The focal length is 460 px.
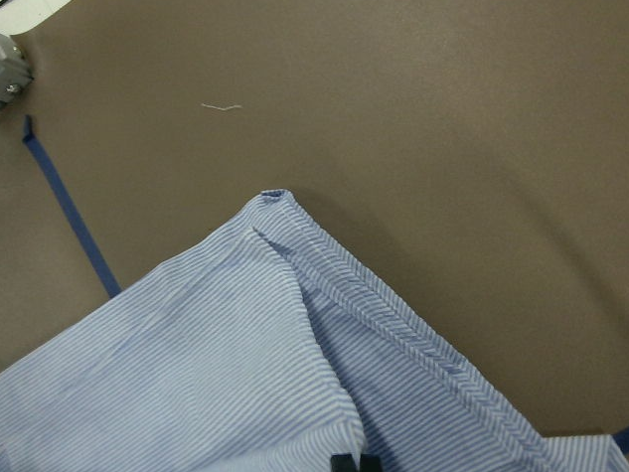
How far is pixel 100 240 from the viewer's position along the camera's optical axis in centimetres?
30.3

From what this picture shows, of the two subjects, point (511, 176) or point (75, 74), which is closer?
point (511, 176)

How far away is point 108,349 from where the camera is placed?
0.288m

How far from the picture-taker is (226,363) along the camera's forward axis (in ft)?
0.853

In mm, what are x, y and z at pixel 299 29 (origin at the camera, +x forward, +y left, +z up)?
(268, 9, 121)

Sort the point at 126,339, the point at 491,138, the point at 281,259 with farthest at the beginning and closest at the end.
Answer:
the point at 126,339 > the point at 281,259 > the point at 491,138

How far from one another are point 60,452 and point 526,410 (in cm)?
28.4

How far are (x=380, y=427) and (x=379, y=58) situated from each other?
0.650 ft

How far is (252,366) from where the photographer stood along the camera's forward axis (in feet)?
0.824

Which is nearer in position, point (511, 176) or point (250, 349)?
point (511, 176)

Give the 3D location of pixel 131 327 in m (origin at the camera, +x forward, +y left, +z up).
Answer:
(0.283, 0.112, -0.056)

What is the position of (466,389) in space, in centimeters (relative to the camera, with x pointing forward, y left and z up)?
(22.3, -7.4, -7.4)

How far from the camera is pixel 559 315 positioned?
0.222 m

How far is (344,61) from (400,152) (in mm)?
63

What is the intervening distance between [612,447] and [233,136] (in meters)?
0.251

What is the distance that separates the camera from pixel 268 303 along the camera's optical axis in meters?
0.253

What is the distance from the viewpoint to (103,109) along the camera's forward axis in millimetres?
306

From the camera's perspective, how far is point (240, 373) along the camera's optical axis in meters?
0.254

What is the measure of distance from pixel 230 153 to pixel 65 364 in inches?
6.95

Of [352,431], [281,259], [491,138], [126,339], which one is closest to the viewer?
[352,431]

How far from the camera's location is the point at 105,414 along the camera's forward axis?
0.288 meters

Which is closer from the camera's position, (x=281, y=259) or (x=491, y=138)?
(x=491, y=138)

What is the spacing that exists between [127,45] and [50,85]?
0.066 metres
